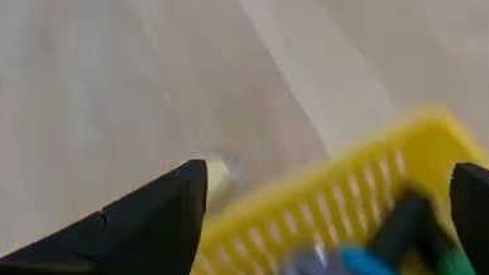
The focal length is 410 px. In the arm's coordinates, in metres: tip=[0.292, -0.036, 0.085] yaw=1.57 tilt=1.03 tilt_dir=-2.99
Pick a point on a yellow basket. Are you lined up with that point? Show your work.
Yellow basket: pixel (309, 198)
Going straight down, the gripper lands at: (349, 244)
Error right in the image: about -0.012 m
Error up in the image: about 0.012 m
Image right, in the arm's axes = (cos(yaw), sin(yaw)) = (cos(1.57), sin(1.57)) = (0.001, 1.000)
Image up, in the arm's axes = (-sin(yaw), cos(yaw)) = (-1.000, 0.001)
Move = error right * image right + error up * image up = -0.012 * (0.001, 1.000) + 0.012 * (-1.000, 0.001) = (-0.012, -0.012) m
New position = tip + move = (0.292, -0.036) + (-0.012, -0.012) = (0.280, -0.048) m
Length of the move = sqrt((-0.012)^2 + (-0.012)^2) = 0.017 m
Lined up (within 0.02 m)? 0.017 < 0.02, so yes
